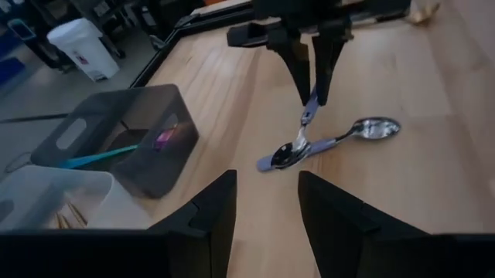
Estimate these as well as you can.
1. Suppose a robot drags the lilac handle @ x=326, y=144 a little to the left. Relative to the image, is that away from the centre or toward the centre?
Toward the centre.
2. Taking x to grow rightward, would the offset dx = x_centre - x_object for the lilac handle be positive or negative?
Negative.
